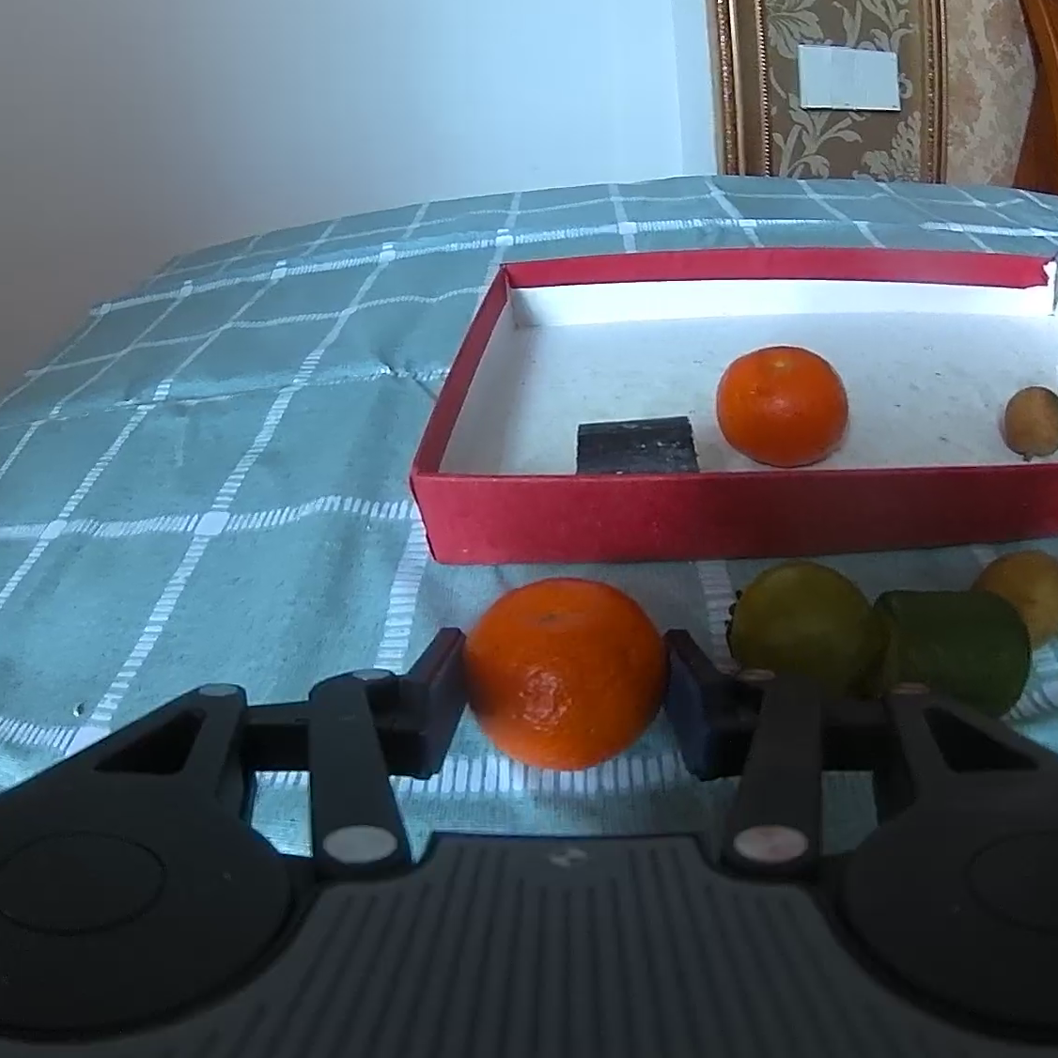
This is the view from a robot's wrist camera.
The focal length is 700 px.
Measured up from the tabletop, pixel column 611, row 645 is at 4.1 cm.
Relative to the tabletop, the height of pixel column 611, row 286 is 1.9 cm.
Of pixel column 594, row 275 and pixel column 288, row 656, pixel column 288, row 656 is lower.
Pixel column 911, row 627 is 2.8 cm above the tabletop.
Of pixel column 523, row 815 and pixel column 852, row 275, pixel column 852, row 275 is higher.
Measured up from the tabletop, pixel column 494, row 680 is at 3.7 cm.
